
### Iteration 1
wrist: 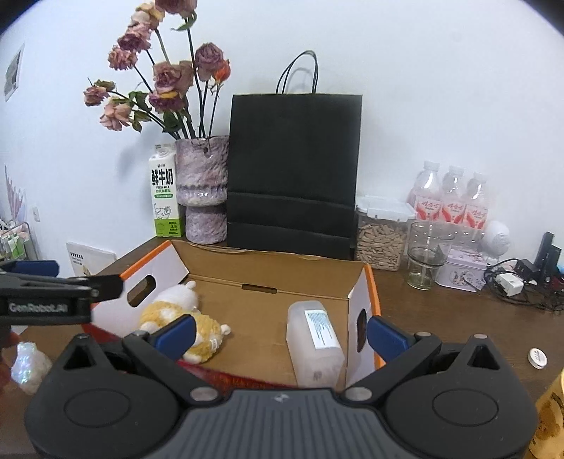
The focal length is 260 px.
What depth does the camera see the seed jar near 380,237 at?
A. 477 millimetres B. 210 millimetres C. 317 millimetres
A

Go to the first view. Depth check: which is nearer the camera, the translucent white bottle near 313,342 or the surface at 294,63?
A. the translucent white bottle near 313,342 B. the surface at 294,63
A

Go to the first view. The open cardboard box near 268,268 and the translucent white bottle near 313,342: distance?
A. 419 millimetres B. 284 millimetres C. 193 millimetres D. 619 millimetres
C


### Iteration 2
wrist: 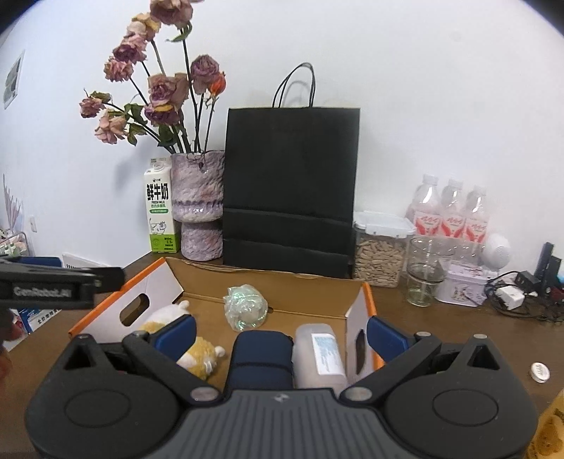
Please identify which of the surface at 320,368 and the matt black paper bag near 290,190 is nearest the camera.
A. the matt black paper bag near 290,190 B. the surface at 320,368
B

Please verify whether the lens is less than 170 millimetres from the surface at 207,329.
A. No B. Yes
A

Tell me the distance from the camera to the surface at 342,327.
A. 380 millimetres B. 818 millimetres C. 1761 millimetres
A

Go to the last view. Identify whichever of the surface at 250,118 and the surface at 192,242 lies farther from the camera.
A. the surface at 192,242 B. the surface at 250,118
A

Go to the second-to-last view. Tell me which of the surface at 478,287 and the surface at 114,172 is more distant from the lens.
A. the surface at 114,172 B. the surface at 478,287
A

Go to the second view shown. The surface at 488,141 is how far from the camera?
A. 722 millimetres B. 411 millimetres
B

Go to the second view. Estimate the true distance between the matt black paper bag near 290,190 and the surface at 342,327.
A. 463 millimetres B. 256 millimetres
B

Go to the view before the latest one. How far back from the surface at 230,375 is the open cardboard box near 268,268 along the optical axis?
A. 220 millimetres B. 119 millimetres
A

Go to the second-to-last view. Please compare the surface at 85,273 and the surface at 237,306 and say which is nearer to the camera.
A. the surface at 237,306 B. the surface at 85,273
A

